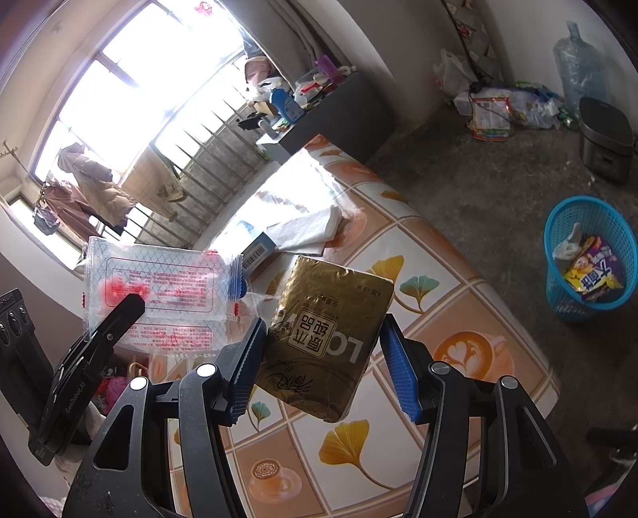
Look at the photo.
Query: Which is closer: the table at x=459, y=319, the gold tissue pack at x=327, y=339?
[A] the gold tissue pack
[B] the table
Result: [A]
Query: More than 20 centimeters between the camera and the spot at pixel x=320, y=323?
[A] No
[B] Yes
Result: [A]
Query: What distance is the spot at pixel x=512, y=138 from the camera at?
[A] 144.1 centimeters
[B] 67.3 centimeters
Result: [B]
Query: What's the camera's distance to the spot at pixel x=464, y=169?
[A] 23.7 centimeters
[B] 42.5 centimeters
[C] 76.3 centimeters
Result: [C]
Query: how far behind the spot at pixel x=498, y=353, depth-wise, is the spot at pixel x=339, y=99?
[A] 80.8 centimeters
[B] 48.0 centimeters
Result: [A]
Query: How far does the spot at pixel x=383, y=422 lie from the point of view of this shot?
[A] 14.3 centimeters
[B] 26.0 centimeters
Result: [A]
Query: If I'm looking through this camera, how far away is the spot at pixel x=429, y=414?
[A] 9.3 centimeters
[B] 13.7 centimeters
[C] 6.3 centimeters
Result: [C]
